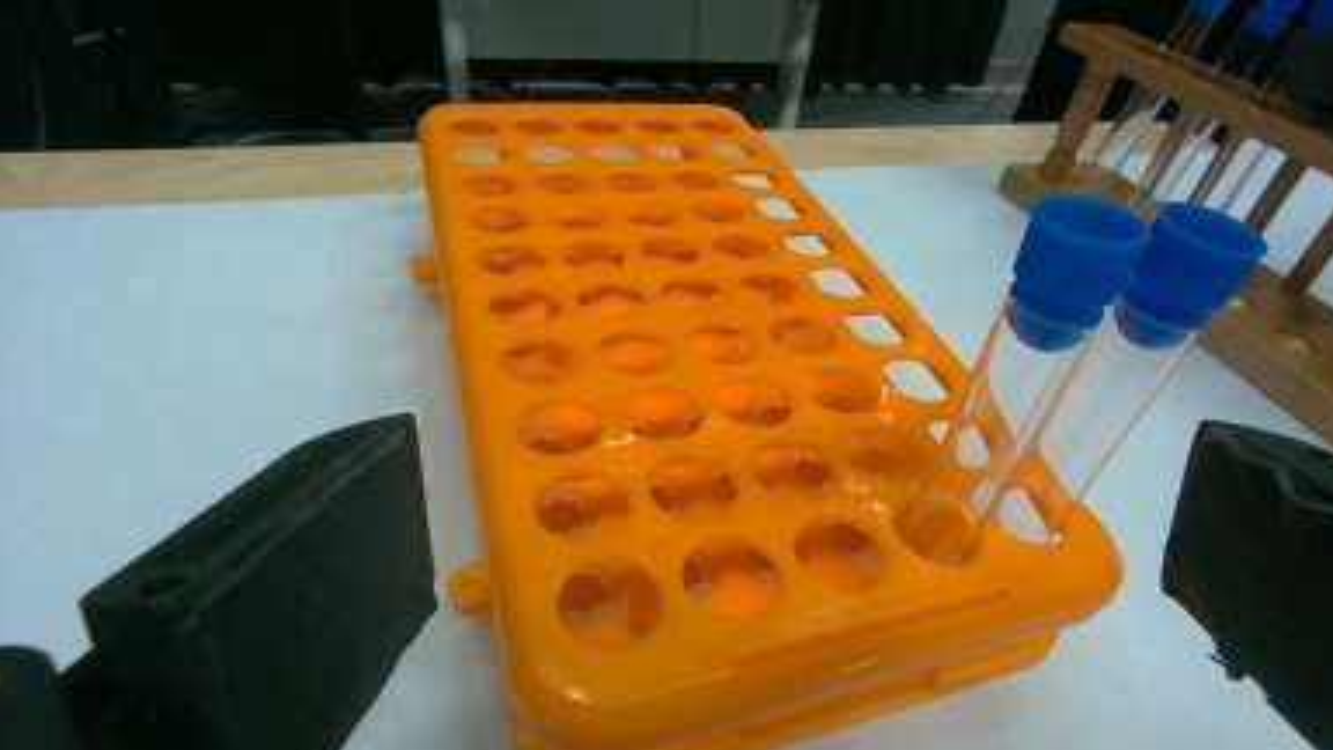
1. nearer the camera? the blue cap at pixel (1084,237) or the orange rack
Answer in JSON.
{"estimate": "blue cap"}
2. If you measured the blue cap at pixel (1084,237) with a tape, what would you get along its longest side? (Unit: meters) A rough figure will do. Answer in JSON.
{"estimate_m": 0.02}
